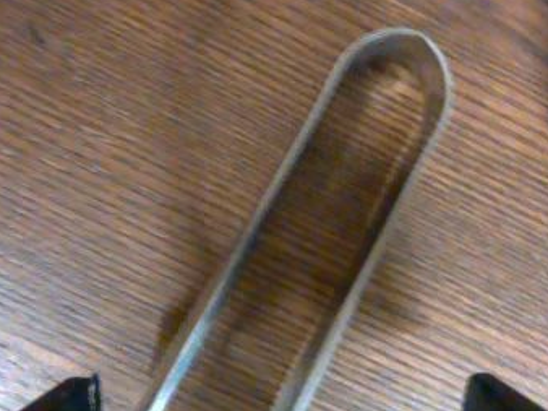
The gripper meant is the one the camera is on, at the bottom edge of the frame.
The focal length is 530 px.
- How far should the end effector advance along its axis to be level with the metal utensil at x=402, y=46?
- 4.5 centimetres
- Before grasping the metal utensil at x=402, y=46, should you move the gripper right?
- Yes
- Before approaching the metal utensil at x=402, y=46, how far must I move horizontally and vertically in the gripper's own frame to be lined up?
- Right by 2.6 centimetres; up by 5.6 centimetres
